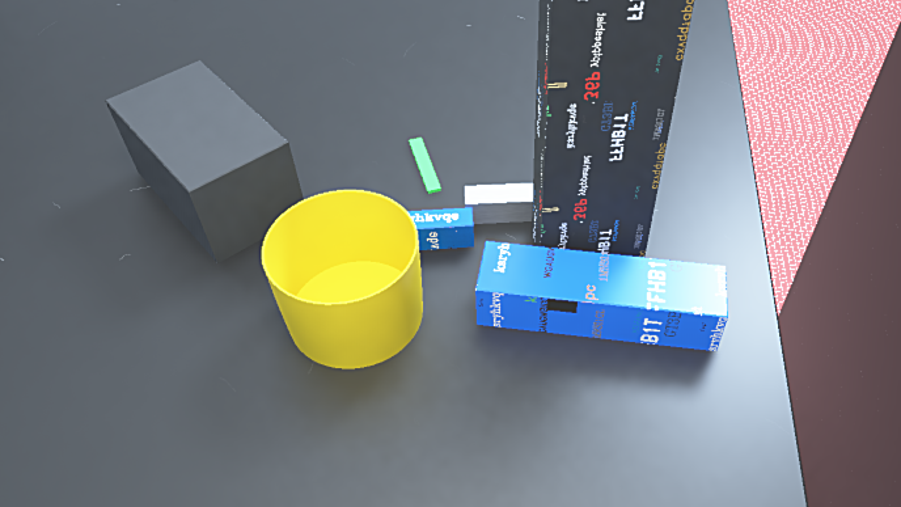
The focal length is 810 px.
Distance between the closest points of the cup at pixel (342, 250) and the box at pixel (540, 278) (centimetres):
4
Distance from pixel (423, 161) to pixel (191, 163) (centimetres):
18
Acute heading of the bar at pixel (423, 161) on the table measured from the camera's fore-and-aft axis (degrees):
12
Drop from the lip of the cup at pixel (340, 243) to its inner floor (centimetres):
7
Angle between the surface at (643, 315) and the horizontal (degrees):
89
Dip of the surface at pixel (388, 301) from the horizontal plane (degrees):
89
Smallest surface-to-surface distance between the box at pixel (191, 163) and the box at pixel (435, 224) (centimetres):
7
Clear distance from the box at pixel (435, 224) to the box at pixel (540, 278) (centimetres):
3
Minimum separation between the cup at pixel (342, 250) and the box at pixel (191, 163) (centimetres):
6
